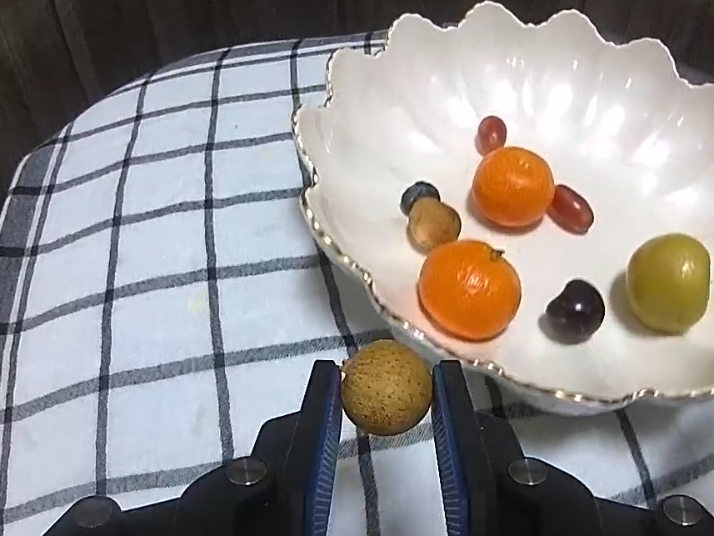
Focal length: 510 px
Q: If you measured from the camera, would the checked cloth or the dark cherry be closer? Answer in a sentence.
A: I'd say the dark cherry.
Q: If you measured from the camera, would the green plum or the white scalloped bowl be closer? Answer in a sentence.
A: I'd say the green plum.
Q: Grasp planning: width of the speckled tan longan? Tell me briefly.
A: Just about 22 mm.
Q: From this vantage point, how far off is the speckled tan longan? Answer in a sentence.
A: I'd estimate 111 mm.
